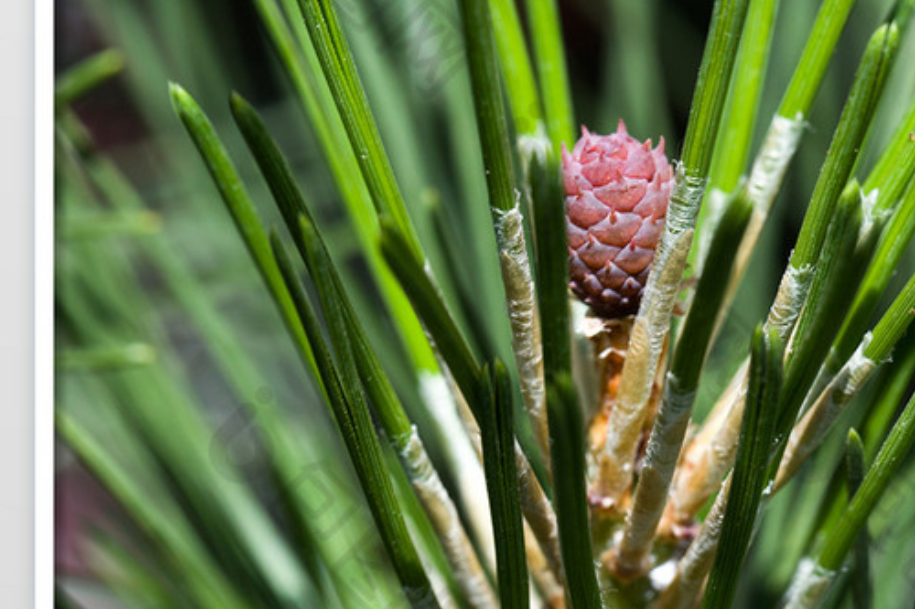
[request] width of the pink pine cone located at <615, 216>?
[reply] 0.2 inches.
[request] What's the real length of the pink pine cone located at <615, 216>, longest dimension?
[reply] 0.4 inches.
